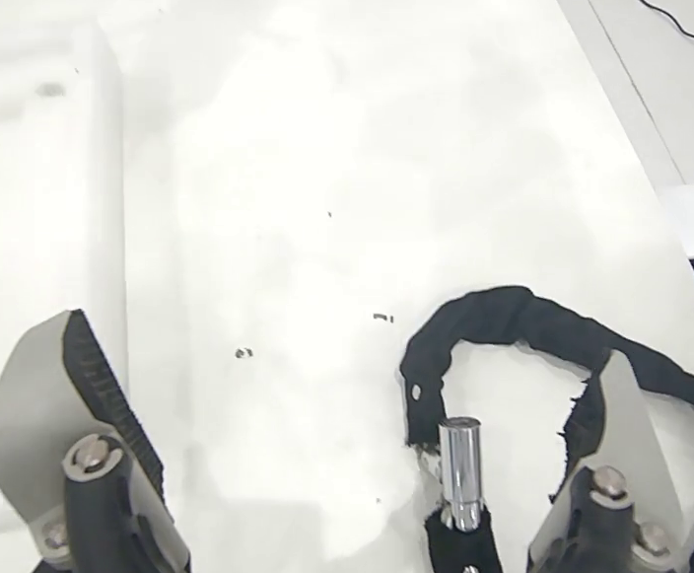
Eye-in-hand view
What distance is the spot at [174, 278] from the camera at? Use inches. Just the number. 11.0
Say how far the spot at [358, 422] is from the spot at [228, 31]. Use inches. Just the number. 12.7
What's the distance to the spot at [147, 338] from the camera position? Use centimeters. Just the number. 26.0
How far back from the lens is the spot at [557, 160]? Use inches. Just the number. 13.3
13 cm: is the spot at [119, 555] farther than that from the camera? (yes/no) No
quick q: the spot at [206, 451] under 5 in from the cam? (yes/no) No
